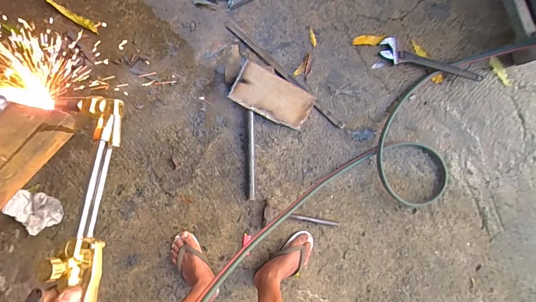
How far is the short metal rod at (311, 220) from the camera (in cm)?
106.9
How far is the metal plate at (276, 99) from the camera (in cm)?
98.7
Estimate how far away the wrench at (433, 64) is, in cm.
105.6
